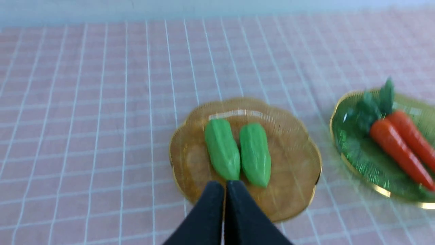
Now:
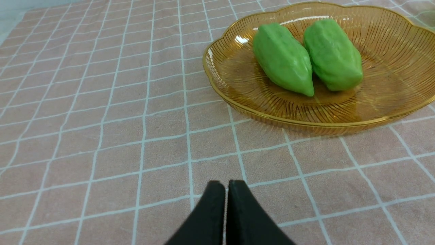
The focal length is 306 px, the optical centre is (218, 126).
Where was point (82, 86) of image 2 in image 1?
[69, 145]
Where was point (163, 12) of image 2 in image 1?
[135, 61]
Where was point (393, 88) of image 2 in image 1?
[290, 185]
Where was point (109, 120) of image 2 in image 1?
[95, 188]
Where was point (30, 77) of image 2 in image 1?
[20, 127]
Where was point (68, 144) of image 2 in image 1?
[64, 208]
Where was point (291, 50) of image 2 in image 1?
[229, 155]
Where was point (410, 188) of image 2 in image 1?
out of view
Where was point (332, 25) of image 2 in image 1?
[257, 134]
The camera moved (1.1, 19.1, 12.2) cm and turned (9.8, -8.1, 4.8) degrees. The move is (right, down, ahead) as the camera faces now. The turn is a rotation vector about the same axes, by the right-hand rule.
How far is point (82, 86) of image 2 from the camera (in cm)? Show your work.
In image 1: (69, 145)
Lens distortion: small
With the camera's turn undone = (69, 145) rotated by (-9.8, 8.1, -4.8) degrees = (120, 207)
Parallax in y = 207 - 86 = 121 px
Pixels from centre = 207 - 126 = 81 px
Depth = (focal length * move down - pixels from centre * move ahead) / parallax = (306 * 19.1 - 81 * 12.2) / 121 = (5844.6 - 988.2) / 121 = 4856.4 / 121 = 40.1 cm
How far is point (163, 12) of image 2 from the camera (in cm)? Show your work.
In image 1: (135, 61)
Lens distortion: small
With the camera's turn undone = (135, 61) rotated by (-9.8, 8.1, -4.8) degrees = (178, 120)
Parallax in y = 120 - 12 = 108 px
Pixels from centre = 120 - 126 = -6 px
Depth = (focal length * move down - pixels from centre * move ahead) / parallax = (306 * 19.1 - (-6) * 12.2) / 108 = (5844.6 - (-73.2)) / 108 = 5917.8 / 108 = 54.8 cm
